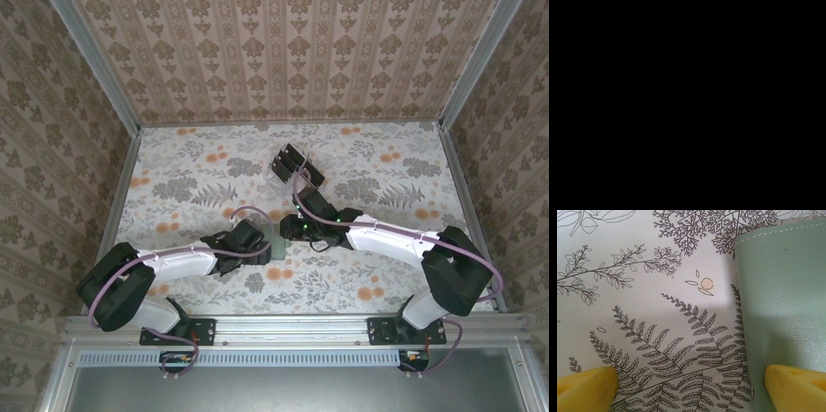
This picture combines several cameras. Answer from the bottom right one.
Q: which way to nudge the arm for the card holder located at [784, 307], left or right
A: right
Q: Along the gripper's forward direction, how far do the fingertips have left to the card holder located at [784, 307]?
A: 1.1 cm
